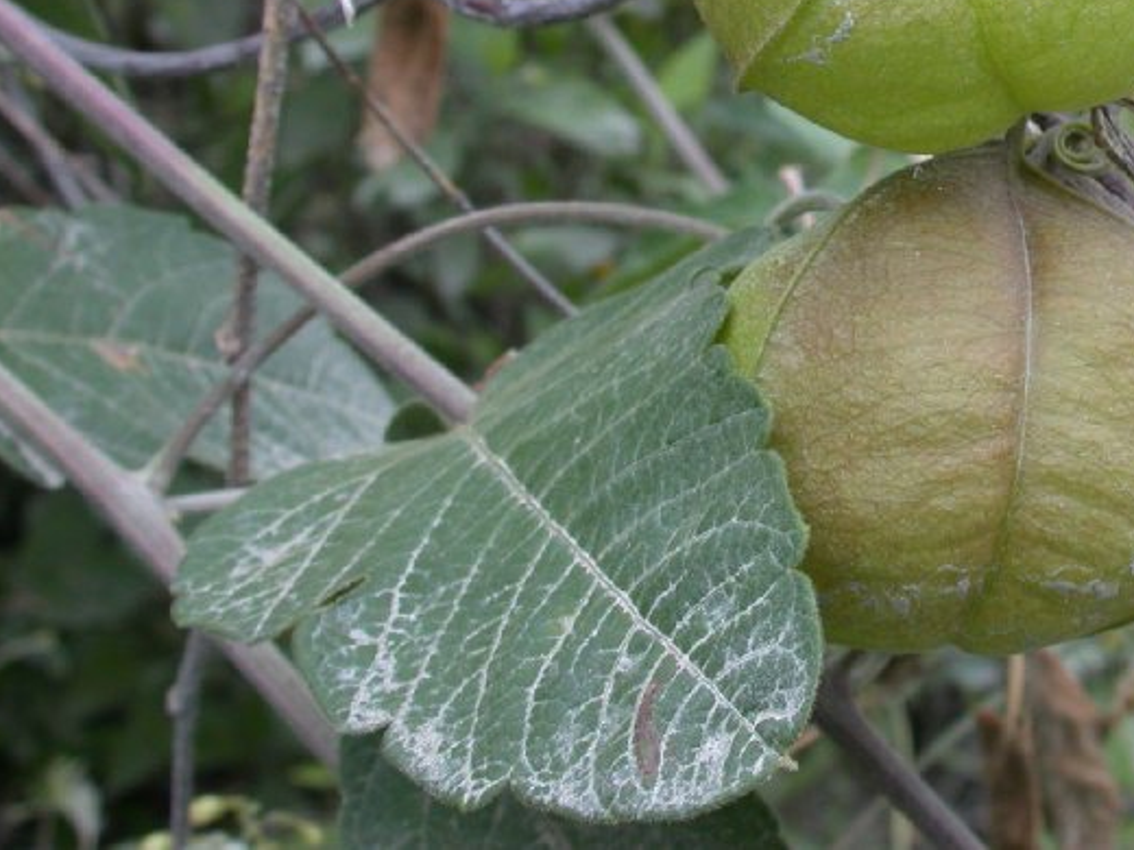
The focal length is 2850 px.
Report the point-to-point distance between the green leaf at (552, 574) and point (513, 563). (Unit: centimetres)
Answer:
Looks like 0.5 centimetres.
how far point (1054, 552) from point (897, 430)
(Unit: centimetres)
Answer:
The distance is about 1.7 centimetres.
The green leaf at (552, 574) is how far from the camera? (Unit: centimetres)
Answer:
That's 25.2 centimetres.
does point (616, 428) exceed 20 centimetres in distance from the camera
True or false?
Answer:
True
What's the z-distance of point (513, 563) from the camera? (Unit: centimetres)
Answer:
Close to 25.5 centimetres.
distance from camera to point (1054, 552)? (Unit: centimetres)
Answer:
Roughly 24.7 centimetres from the viewpoint.
